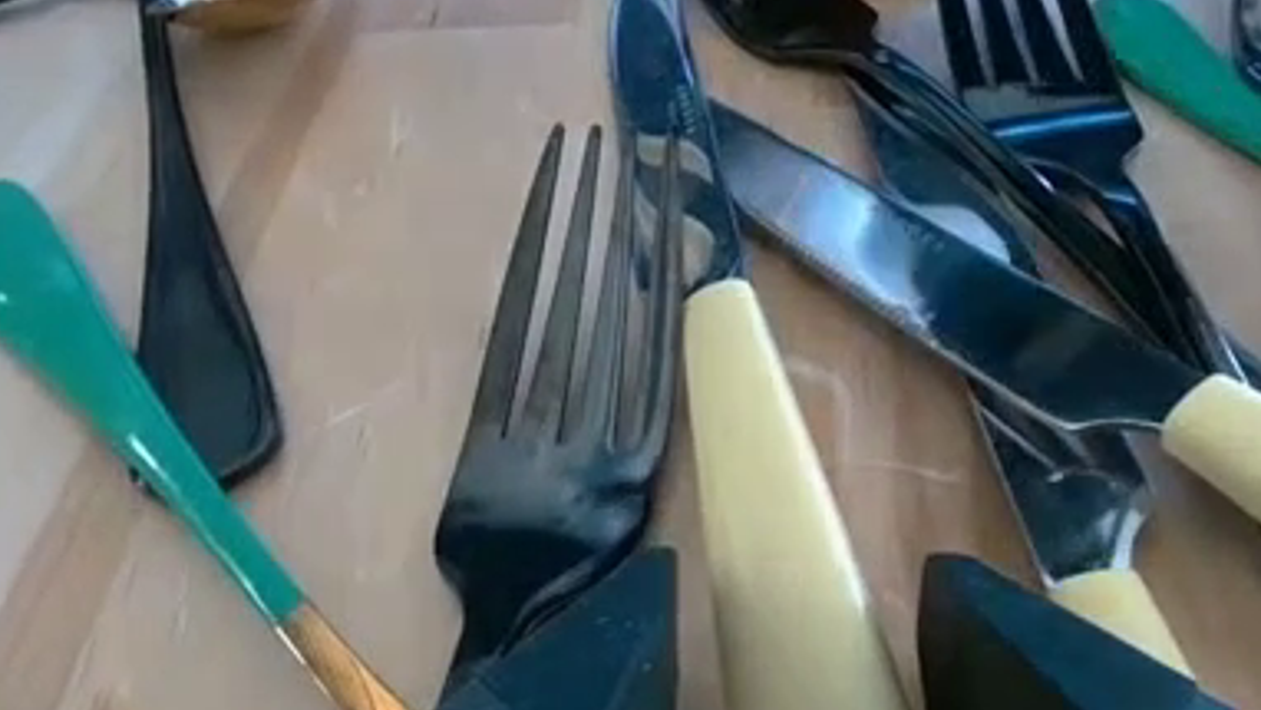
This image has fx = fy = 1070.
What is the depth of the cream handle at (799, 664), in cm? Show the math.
Real span ≈ 1.6 cm
Endpoints: (723, 692), (878, 636)
Span in pixels = √((878 − 723)² + (692 − 636)²) = 165 px
Depth = focal length × real span / span in pixels = 1070 × 1.6 / 165 = 10.4 cm
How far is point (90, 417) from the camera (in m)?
0.136
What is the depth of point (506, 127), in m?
0.176
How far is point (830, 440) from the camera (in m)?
0.131
